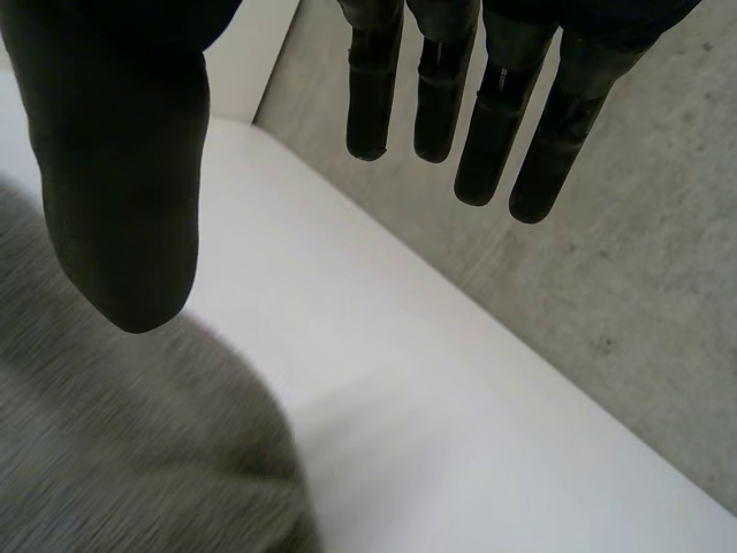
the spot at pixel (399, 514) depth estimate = 31.2cm
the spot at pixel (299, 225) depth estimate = 64.9cm
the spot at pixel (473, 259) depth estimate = 71.1cm
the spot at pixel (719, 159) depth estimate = 52.3cm
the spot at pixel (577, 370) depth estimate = 63.4cm
